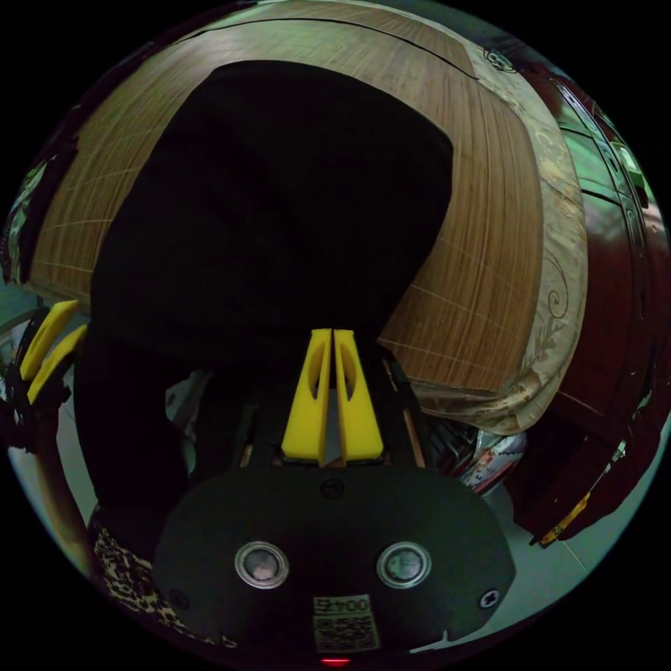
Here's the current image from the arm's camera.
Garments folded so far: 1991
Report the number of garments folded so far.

So far, 1991 garments have been folded.

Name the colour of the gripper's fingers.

Bright yellow

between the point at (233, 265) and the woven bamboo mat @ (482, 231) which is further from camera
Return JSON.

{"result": "woven bamboo mat @ (482, 231)"}

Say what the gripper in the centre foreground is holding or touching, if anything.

Nothing that can be clearly seen

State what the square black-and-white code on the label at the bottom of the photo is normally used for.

It is normally scanned to read stored information, such as an identifier.

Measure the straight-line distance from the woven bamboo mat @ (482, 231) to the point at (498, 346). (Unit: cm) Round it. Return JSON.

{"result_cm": 17}

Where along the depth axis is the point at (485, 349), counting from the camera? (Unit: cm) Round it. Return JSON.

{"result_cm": 23}

